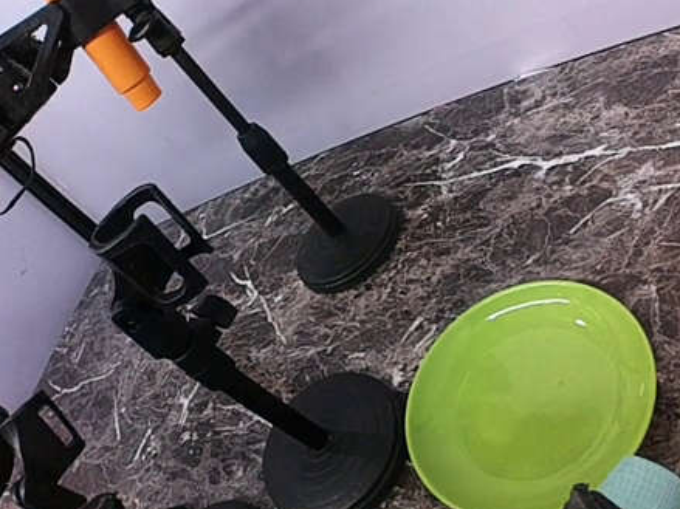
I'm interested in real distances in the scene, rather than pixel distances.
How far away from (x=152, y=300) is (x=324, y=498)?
172mm

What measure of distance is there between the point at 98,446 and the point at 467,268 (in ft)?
1.500

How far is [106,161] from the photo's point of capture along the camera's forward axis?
0.816 m

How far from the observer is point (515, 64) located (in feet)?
1.725

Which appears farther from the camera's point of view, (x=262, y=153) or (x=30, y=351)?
(x=30, y=351)

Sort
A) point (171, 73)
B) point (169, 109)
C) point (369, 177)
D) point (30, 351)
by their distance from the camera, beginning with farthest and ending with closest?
point (30, 351), point (169, 109), point (171, 73), point (369, 177)

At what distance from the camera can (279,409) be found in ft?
1.015

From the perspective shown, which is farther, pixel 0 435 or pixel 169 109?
pixel 169 109

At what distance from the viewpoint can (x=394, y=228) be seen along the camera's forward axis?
0.458m

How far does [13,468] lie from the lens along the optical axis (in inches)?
10.74

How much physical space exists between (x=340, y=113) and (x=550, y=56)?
0.857ft

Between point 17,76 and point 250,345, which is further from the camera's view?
point 250,345

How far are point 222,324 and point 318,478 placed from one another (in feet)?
0.411

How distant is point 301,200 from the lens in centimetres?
45.2

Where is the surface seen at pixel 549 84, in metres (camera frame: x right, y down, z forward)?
(0.202, -0.166, 0.470)

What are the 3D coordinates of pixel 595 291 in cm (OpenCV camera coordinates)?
(15.1, 2.2, 28.9)

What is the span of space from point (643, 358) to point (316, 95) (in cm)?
49.0

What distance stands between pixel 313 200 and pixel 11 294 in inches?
27.33

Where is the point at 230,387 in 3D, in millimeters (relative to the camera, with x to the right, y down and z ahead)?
(-61, 73, 282)

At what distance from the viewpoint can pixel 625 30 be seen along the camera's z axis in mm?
455

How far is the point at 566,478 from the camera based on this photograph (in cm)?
23.9

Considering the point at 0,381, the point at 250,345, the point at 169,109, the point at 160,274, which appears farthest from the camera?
the point at 0,381

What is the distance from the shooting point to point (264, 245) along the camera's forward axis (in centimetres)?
59.8
